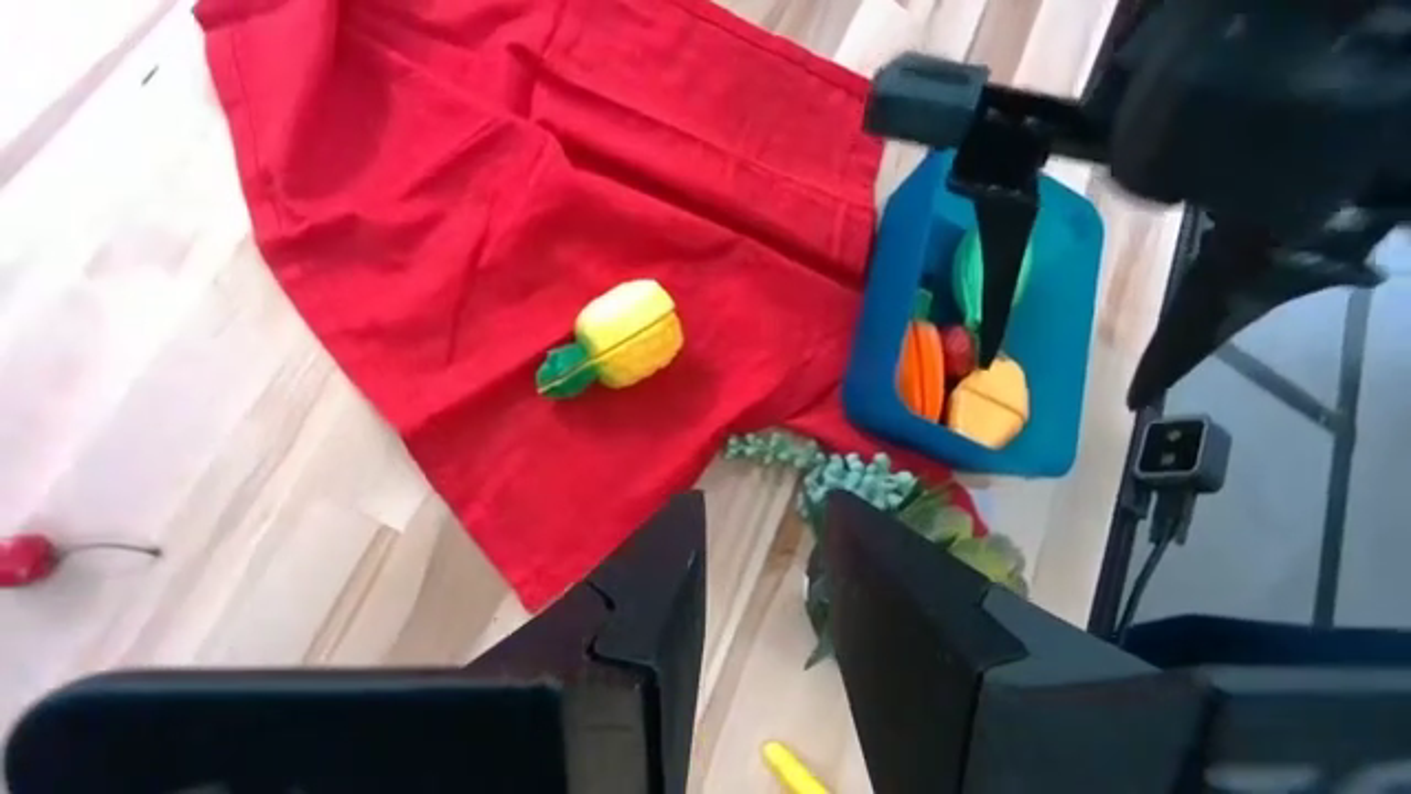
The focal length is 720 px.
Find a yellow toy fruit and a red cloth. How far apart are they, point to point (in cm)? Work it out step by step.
Yellow toy fruit: pixel (986, 415), depth ~ 42.3 cm
Red cloth: pixel (512, 153), depth ~ 38.0 cm
Offset in the image plane ~ 30.4 cm
Depth offset = 42.3 - 38.0 = 4.3 cm
Distance = sqrt(offset in the image plane**2 + depth offset**2) = sqrt(30.4**2 + 4.3**2) = 30.7 cm
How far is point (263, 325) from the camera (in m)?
0.339
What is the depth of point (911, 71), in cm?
20.9
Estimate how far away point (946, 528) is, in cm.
36.3
